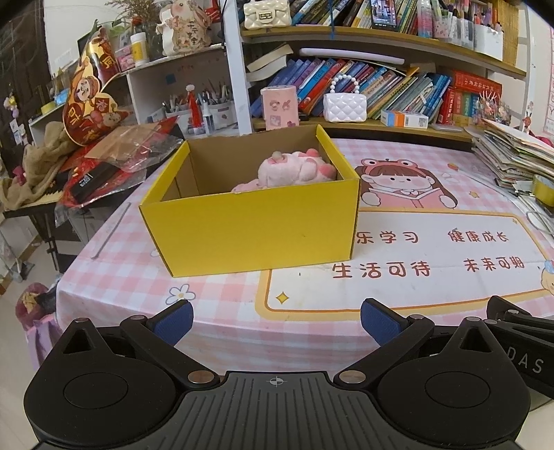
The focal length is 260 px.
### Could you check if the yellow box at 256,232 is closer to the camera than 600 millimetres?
Yep

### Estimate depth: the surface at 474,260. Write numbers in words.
Three hundred six millimetres

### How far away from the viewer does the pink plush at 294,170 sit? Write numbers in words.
Three hundred thirty millimetres

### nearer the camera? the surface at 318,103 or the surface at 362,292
The surface at 362,292

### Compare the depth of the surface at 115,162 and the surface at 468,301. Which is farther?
The surface at 115,162

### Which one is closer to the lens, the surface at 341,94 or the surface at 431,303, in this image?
The surface at 431,303

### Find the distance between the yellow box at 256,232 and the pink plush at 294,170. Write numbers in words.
One hundred three millimetres

